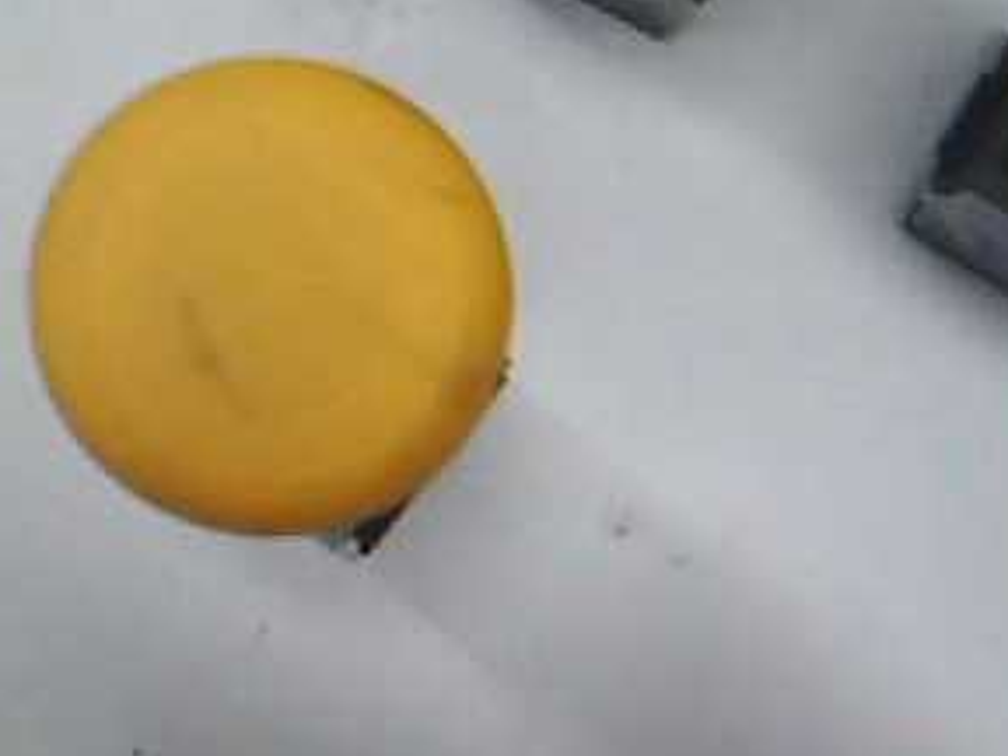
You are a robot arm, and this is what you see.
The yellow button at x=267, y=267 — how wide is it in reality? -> Around 3.8cm, I'd say.
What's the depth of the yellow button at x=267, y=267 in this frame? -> Around 13.5cm.
